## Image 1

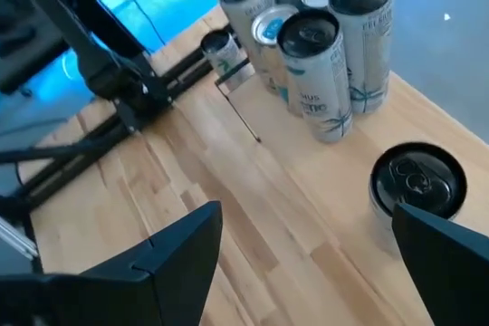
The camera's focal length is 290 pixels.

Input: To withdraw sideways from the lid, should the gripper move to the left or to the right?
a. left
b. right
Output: a.
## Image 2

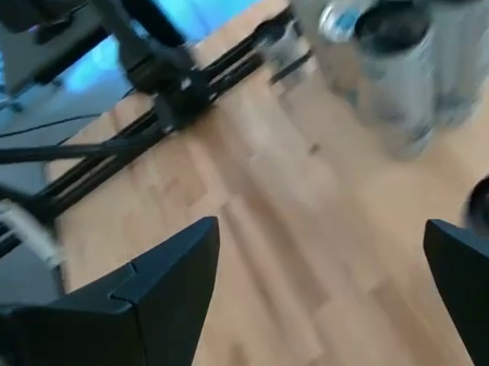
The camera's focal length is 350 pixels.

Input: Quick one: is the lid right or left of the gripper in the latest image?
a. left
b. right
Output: b.
